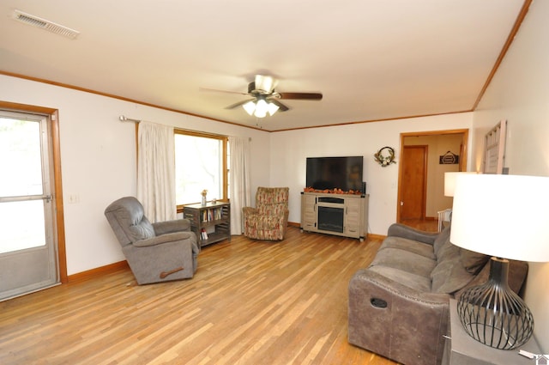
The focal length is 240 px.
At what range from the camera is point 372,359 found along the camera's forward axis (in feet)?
6.11

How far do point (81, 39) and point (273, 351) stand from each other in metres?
2.94

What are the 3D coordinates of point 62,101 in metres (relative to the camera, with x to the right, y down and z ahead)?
(-2.64, -1.00, 3.04)

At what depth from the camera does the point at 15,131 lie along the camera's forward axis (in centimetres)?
282

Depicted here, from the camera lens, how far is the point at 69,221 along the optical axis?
3.13 metres

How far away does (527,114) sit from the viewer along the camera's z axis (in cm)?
151

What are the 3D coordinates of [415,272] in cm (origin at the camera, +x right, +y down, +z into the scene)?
(134, 86, 233)

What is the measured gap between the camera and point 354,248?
4492 mm

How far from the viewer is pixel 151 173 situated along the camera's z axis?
386 centimetres

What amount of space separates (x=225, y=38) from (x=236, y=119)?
3136 mm

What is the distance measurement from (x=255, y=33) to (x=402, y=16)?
104cm

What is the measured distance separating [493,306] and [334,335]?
1346 mm

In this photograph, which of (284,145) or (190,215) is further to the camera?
(284,145)

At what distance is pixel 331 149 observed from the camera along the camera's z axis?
562 centimetres

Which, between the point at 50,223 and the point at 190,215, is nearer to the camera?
the point at 50,223

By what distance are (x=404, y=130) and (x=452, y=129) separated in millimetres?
763

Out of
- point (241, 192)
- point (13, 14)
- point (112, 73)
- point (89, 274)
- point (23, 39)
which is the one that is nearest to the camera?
point (13, 14)

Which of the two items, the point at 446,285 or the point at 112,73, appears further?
the point at 112,73

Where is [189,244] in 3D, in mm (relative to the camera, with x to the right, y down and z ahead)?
(-1091, 790, 3127)

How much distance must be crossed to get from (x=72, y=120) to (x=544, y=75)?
4.43 m

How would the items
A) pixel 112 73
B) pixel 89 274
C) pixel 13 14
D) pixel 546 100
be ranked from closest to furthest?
pixel 546 100 < pixel 13 14 < pixel 112 73 < pixel 89 274

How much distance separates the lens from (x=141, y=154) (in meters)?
3.75

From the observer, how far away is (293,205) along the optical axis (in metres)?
6.26
